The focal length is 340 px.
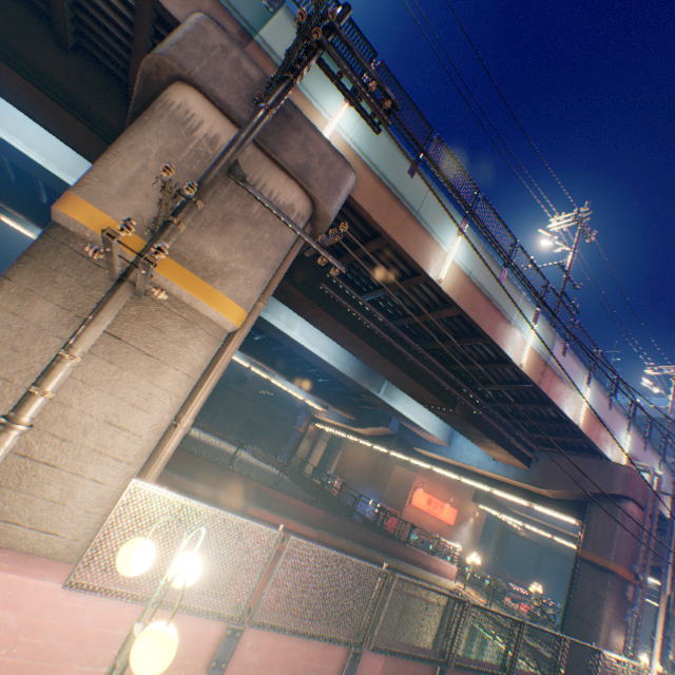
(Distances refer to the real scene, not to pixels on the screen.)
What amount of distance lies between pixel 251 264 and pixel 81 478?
4.32 metres

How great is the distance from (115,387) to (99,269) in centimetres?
183

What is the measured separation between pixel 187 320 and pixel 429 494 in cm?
3276

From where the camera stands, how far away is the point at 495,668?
26.0 feet

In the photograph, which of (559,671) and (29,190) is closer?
(559,671)

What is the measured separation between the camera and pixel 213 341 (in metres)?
6.07

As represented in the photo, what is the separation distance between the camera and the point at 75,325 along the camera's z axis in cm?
500

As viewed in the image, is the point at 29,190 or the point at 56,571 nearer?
the point at 56,571

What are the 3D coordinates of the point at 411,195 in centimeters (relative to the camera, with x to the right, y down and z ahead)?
(214, -409, 973)

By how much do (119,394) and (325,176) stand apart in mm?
5719

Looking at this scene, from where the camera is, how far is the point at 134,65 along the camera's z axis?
7.91 meters

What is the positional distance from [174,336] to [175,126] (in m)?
3.62

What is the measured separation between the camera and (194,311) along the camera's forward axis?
5883mm

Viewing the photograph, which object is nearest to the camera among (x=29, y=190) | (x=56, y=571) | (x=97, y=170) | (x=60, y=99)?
(x=56, y=571)

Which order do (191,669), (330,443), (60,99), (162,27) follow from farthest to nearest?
1. (330,443)
2. (60,99)
3. (162,27)
4. (191,669)

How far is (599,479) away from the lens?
15992mm

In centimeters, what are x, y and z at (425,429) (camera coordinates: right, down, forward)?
(578, 606, 2216)

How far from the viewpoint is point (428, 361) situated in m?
14.8

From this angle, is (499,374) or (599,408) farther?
(599,408)

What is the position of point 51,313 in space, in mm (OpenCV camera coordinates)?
(-4120, -341, 4855)

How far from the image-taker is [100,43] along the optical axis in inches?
321

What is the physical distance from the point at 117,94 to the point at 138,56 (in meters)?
1.85

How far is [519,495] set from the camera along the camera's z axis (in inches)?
769
